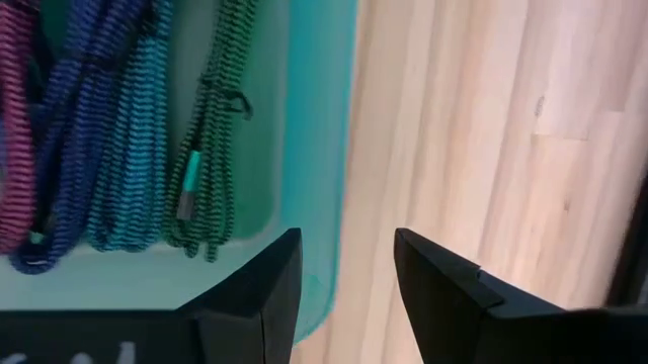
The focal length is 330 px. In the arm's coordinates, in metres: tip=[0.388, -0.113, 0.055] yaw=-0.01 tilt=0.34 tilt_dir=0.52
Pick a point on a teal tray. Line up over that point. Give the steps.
Teal tray: at (291, 142)
Going straight down, the gripper lands at: (310, 199)
Offset right in the image ~ -0.009 m
Offset up in the image ~ 0.029 m
Image right, in the arm's axes = (cos(yaw), sin(yaw)) = (cos(-0.01), sin(-0.01)) = (1.000, -0.010)
Image up, in the arm's axes = (-sin(yaw), cos(yaw)) = (0.010, 1.000)
Move = offset right * image right + offset up * image up = -0.009 * (1.000, -0.010) + 0.029 * (0.010, 1.000) = (-0.009, 0.029) m
New position = tip + move = (0.388, -0.113) + (-0.009, 0.029) = (0.379, -0.084) m
Length of the move = sqrt((-0.009)**2 + 0.029**2) = 0.030 m
Lined up to begin with (within 0.02 m)? 0.030 >= 0.02, so no
